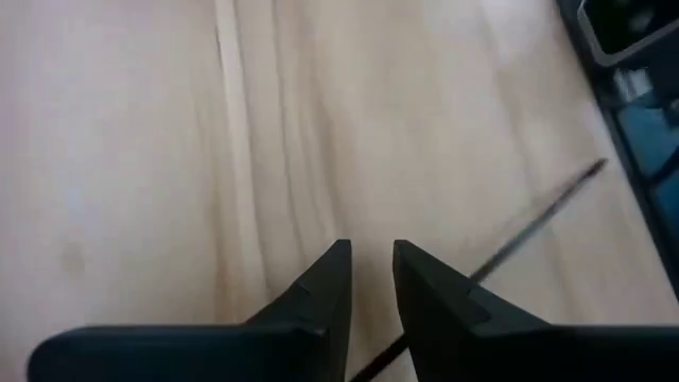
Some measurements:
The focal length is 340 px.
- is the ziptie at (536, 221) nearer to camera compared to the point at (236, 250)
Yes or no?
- no
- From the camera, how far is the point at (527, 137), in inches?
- 6.8 in, roughly.
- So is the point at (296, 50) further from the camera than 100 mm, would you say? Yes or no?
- yes
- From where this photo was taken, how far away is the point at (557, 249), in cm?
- It's 15.7 cm away.
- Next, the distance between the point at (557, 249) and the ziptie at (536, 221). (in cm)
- Roughly 1.6 cm.
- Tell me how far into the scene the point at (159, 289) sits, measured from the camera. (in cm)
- It's roughly 10.0 cm from the lens.
